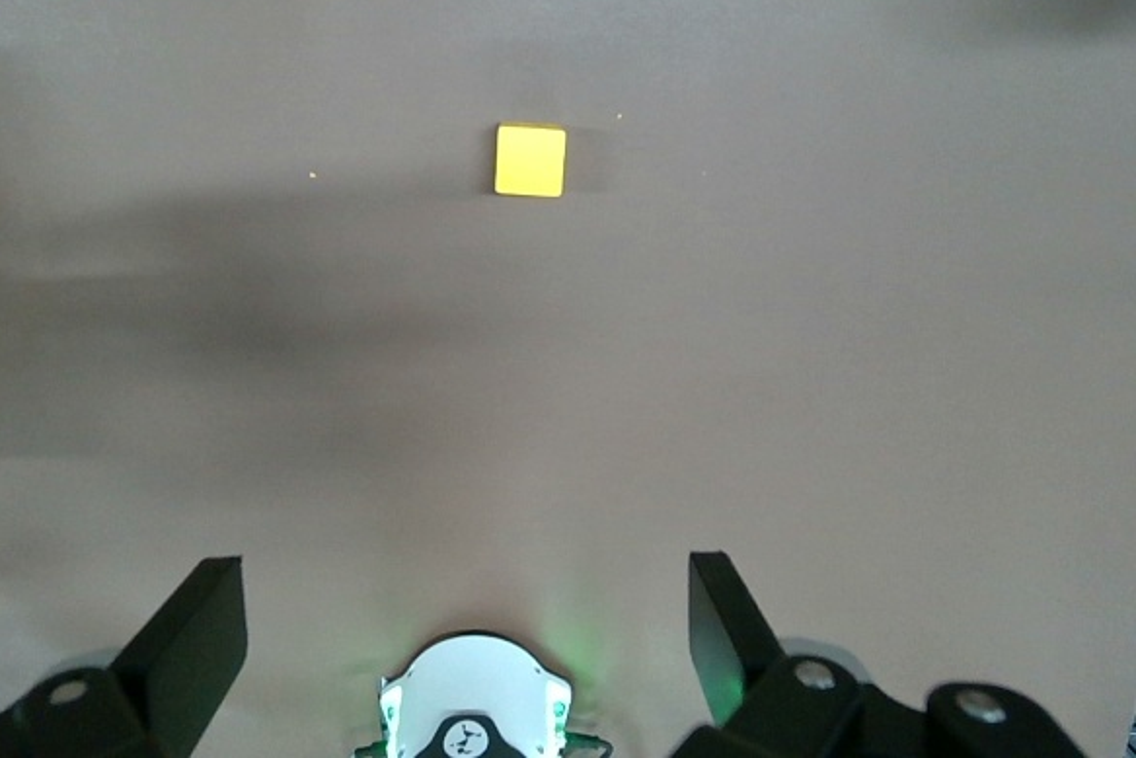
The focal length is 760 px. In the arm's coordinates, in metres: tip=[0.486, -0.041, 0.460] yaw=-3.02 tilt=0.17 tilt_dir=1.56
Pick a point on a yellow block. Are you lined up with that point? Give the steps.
Yellow block: pixel (527, 149)
Going straight down, the gripper lands at: (510, 204)
Offset right in the picture ≈ 0.014 m
Offset up in the picture ≈ 0.049 m
Picture right, in the arm's axes = (cos(yaw), sin(yaw)) = (cos(-3.02), sin(-3.02)) = (-0.993, -0.121)
Picture up, in the arm's axes = (-sin(yaw), cos(yaw)) = (0.121, -0.993)
Move = offset right * picture right + offset up * picture up = 0.014 * (-0.993, -0.121) + 0.049 * (0.121, -0.993) = (-0.008, -0.050) m
Goal = tip + move = (0.486, -0.041) + (-0.008, -0.050) = (0.478, -0.091) m
Length of the move = sqrt((-0.008)^2 + (-0.050)^2) = 0.051 m
Lined up (within 0.02 m)? 0.051 >= 0.02, so no
